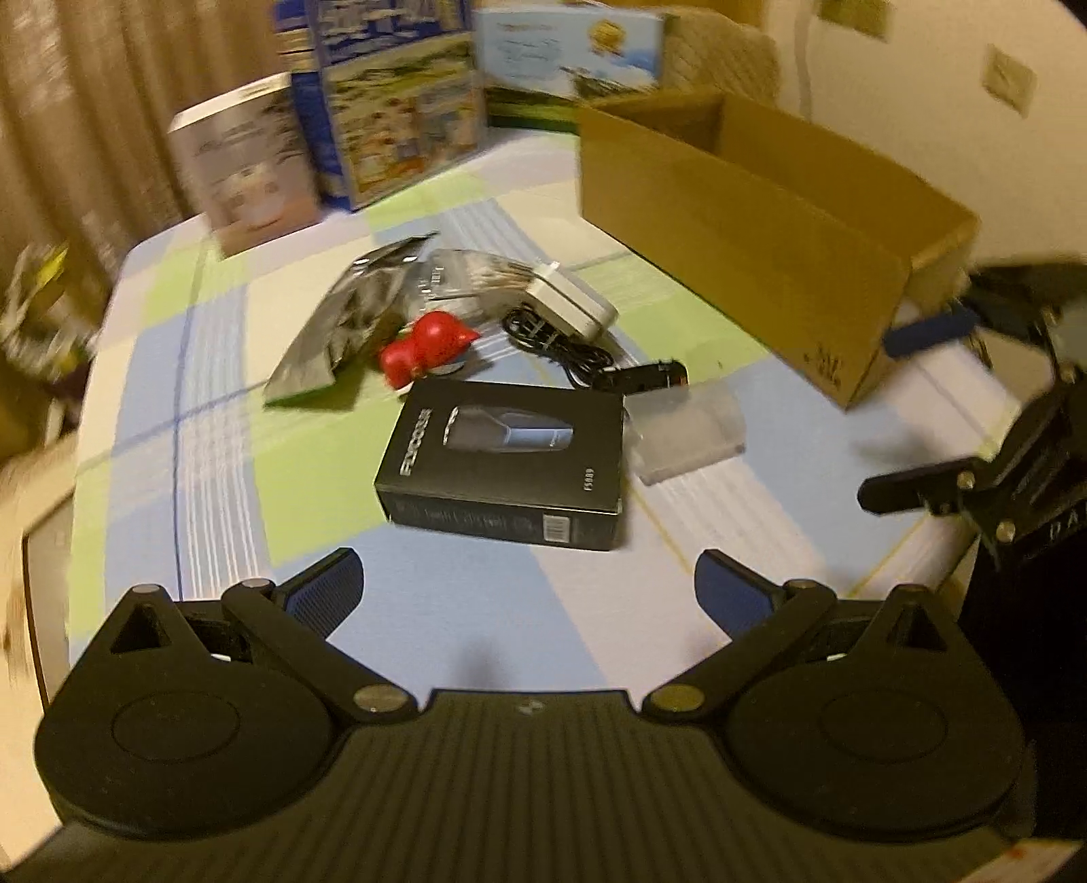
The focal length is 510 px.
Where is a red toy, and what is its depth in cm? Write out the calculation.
Location: (439, 335)
Endpoints: (382, 368), (462, 323)
Span in pixels = sqrt((462 - 382)**2 + (368 - 323)**2) = 92 px
Physical span ~ 6.5 cm
Depth = focal length * physical span / span in pixels = 510 * 6.5 / 92 = 36.0 cm
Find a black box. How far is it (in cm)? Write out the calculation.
Location: (503, 461)
Endpoints: (386, 449), (620, 472)
Span in pixels = sqrt((620 - 386)**2 + (472 - 449)**2) = 235 px
Physical span ~ 12.6 cm
Depth = focal length * physical span / span in pixels = 510 * 12.6 / 235 = 27.3 cm
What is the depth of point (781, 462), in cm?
30.5
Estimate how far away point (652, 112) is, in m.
0.449
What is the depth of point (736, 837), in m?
0.035
